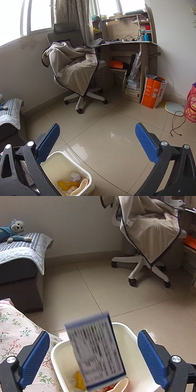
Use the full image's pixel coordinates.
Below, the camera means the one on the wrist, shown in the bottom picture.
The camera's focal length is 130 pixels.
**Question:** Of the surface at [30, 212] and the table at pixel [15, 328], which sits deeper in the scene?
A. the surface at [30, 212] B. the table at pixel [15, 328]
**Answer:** A

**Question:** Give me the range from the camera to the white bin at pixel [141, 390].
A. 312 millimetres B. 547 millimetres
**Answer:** A

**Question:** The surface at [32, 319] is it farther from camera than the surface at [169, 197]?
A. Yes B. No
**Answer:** B

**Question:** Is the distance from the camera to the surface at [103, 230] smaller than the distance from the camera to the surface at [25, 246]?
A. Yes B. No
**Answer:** B

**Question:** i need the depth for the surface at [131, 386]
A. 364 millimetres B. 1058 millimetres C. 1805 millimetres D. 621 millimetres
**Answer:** A

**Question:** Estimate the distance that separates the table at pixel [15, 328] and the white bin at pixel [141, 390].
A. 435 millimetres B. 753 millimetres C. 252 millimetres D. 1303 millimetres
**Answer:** A

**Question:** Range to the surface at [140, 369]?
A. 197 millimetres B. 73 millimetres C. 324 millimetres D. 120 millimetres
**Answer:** C

